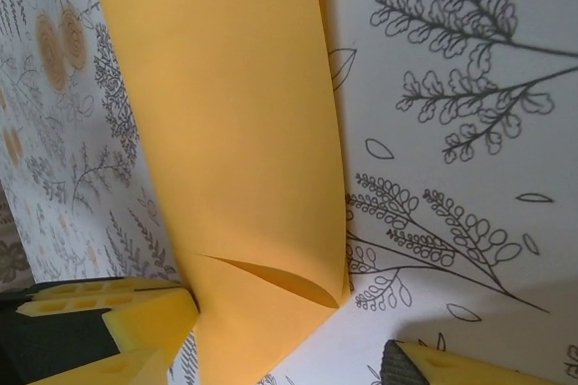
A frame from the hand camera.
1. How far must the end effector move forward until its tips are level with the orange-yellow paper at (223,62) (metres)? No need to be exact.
That'd be 0.04 metres.
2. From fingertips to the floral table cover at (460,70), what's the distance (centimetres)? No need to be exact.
The fingertips are 7 centimetres from the floral table cover at (460,70).
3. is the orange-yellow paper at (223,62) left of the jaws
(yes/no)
Yes
